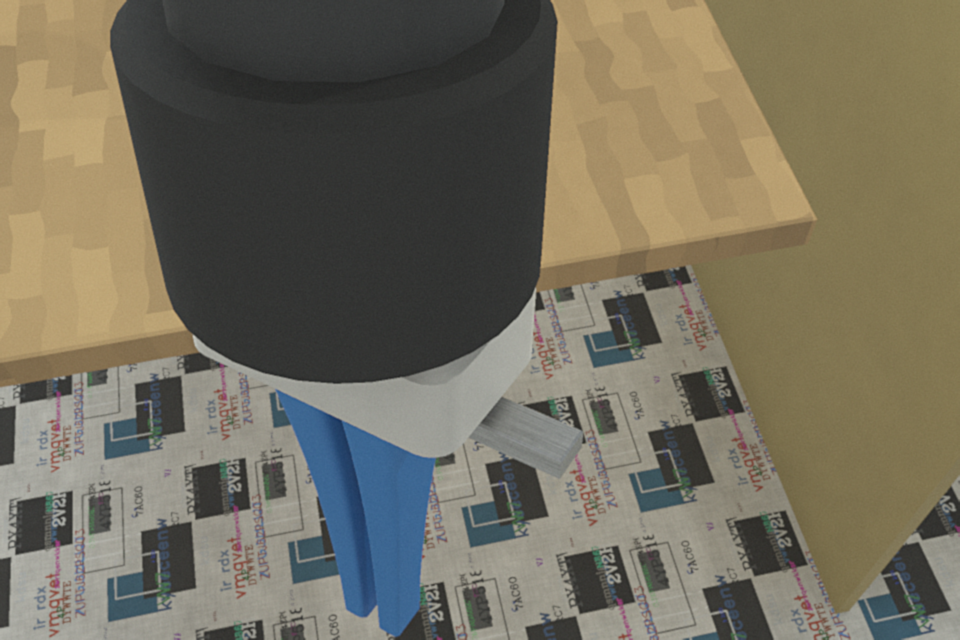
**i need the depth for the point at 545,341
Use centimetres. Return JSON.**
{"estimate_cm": 175}

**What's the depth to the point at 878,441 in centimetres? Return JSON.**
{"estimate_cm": 128}

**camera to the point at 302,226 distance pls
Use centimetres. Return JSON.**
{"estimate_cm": 17}

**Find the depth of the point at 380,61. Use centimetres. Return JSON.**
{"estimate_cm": 16}

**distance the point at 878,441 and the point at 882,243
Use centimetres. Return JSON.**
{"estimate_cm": 25}

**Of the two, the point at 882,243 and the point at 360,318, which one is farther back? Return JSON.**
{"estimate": "point at 882,243"}

